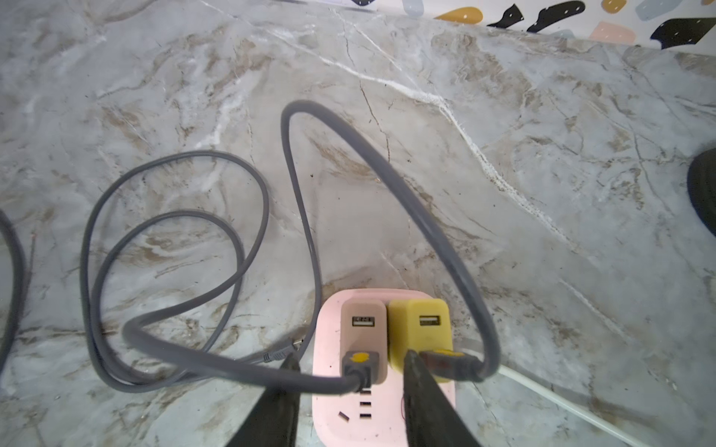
**Question:** wrist camera: gripper needs up or down to point at the pink power strip at (349, 422)? Answer in a sentence.
**Answer:** For the fingers to point right at the pink power strip at (349, 422), the wrist-cam view says move down.

**Question:** how far in front of the tool tip is the yellow charger at (420, 329), along the approach
Answer in a sentence.
**Answer:** The fingertips would come level with the yellow charger at (420, 329) after a forward move of 3.5 centimetres.

**Question:** The beige charger at (364, 323): still ahead of the fingertips after they advance 2 centimetres in the direction they face? True or false?
**Answer:** True

**Question:** Does reaching the yellow charger at (420, 329) mean moving the hand left or right? Answer in a sentence.
**Answer:** Aligning the TCP with the yellow charger at (420, 329) requires a shift to the right.

**Question:** Give me the depth of the pink power strip at (349, 422). Answer in a sentence.
**Answer:** The pink power strip at (349, 422) has a depth from the camera of 16.4 centimetres.

**Question:** Can you confirm the jaws are lined up with the beige charger at (364, 323) to within 0.87 centimetres? True or false?
**Answer:** False

